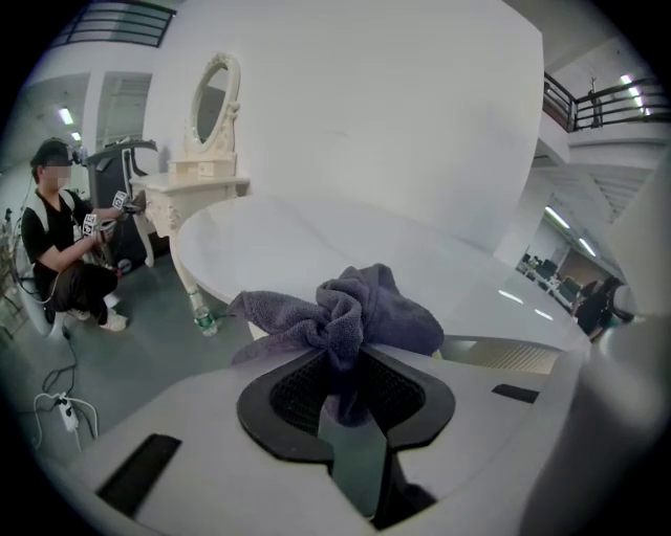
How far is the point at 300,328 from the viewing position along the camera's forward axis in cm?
9.6

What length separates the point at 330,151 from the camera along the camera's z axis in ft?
1.884

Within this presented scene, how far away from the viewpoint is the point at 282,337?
95 mm

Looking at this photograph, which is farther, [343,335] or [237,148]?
[237,148]

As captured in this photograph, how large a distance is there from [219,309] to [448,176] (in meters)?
1.394

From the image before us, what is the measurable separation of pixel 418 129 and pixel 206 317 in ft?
4.124

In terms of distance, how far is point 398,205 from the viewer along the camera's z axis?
0.594m

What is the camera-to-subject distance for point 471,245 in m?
0.557

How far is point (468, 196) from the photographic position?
485 millimetres

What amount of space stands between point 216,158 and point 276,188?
0.374m

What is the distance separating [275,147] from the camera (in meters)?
0.625

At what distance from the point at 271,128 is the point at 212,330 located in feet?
3.585

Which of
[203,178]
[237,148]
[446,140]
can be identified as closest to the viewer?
[446,140]

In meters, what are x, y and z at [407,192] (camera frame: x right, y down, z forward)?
(0.260, -0.293, 0.561)

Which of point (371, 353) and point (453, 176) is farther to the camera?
point (453, 176)

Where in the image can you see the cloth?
[361,313]

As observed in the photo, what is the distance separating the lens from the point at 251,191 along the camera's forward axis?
0.769 metres

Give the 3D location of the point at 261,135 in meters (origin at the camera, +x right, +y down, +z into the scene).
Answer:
(-0.397, -0.661, 0.612)
